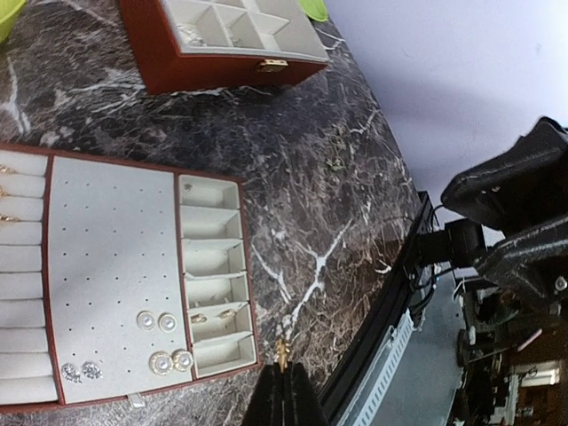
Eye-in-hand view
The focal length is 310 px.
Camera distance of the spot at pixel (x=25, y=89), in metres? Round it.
0.16 m
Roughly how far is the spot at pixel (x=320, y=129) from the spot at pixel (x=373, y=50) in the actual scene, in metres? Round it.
0.39 m
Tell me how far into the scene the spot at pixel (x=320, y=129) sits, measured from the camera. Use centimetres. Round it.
41 cm
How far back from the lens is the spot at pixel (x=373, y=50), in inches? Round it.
25 in
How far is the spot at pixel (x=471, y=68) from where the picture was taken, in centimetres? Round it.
52 cm
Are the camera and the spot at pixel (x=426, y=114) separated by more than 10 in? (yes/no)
yes
